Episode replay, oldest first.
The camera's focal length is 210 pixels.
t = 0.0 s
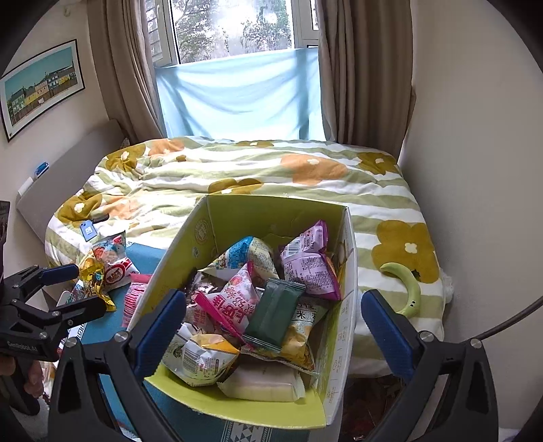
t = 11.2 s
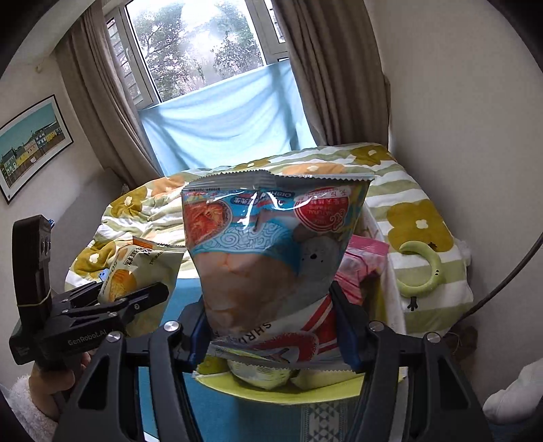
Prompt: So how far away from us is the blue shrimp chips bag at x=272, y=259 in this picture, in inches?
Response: 3.2

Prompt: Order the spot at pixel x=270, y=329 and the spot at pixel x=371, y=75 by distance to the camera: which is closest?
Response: spot at pixel x=270, y=329

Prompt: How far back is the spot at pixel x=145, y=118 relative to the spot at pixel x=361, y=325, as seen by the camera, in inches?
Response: 46.3

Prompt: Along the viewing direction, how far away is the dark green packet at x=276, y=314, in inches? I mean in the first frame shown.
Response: 9.5

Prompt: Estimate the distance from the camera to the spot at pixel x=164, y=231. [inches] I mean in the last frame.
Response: 40.1

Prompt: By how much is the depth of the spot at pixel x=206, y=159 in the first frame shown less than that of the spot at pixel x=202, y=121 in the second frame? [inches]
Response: 10.5

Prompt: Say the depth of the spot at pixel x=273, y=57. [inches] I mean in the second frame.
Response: 41.0

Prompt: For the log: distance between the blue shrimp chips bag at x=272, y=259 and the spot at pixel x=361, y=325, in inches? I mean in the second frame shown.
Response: 1.9

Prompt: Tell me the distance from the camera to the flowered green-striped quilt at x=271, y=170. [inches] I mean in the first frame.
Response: 35.9

